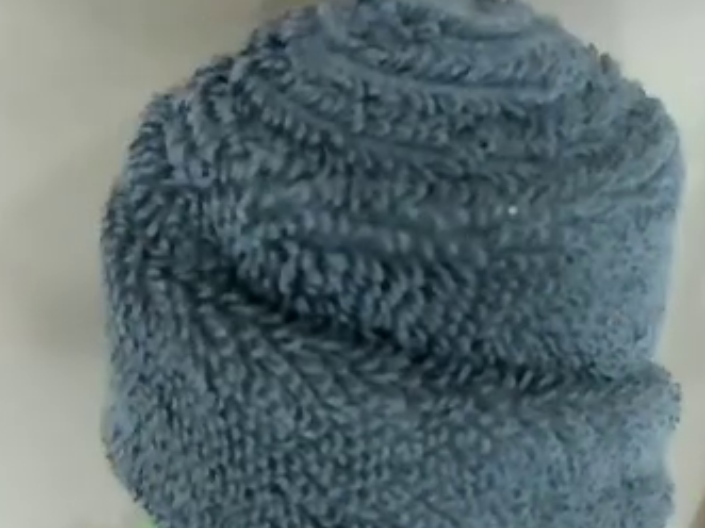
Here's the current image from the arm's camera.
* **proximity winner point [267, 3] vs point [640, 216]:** Point [640, 216]
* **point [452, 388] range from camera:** 7.0 centimeters
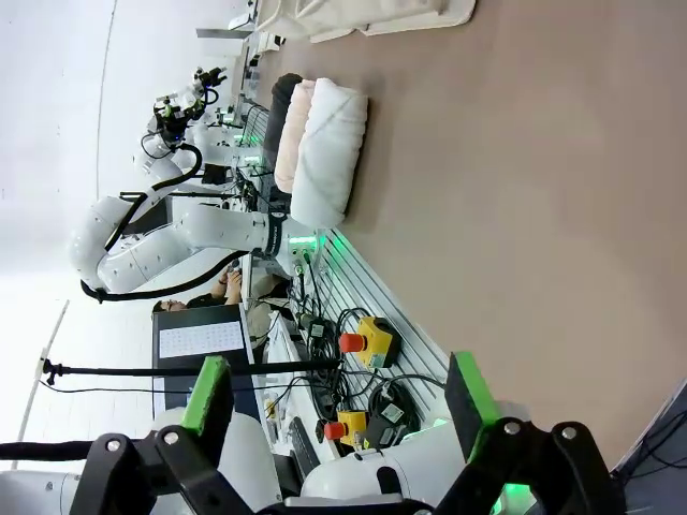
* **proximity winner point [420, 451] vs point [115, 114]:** Point [420, 451]
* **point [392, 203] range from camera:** 47.5 centimeters
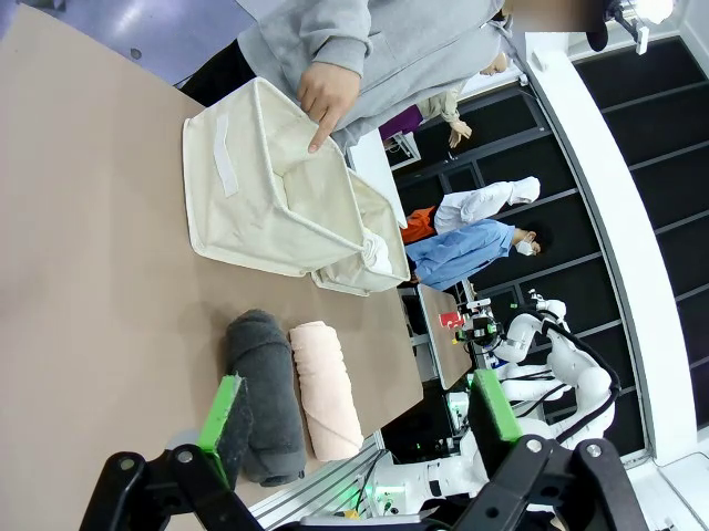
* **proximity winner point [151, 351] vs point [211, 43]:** Point [151, 351]
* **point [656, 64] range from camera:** 306.9 centimeters
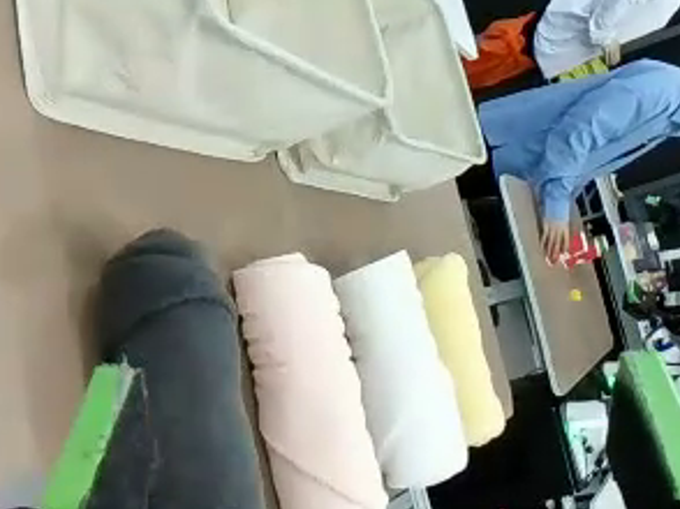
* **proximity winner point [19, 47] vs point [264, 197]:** Point [19, 47]
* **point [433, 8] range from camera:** 98.3 centimeters
